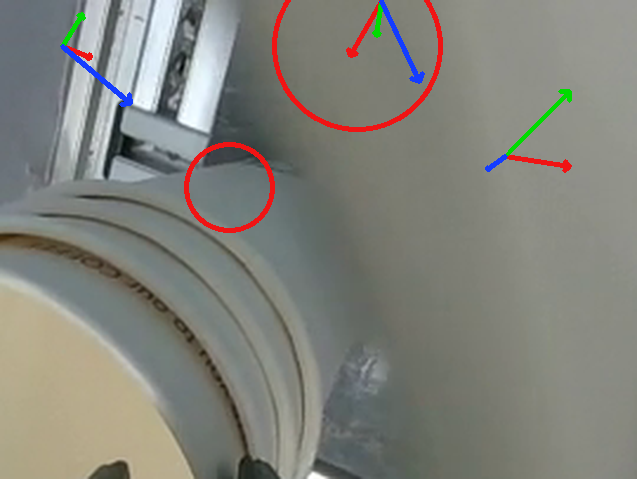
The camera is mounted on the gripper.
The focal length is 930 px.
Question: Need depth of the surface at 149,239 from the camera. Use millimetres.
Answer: I'd say 161 millimetres.

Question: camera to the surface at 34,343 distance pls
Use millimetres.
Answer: About 199 millimetres from the camera.

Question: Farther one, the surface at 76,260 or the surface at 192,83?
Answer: The surface at 192,83, I'd say.

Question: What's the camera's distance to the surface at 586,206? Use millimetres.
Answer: 264 millimetres.

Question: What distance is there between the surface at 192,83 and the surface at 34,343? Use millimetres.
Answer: The distance is about 125 millimetres.

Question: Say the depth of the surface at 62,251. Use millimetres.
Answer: I'd estimate 150 millimetres.

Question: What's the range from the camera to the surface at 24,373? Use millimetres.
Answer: Roughly 199 millimetres from the viewpoint.

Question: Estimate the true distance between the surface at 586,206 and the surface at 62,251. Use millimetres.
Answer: Roughly 161 millimetres in a straight line.

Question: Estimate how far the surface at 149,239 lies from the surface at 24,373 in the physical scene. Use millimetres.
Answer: ~60 millimetres

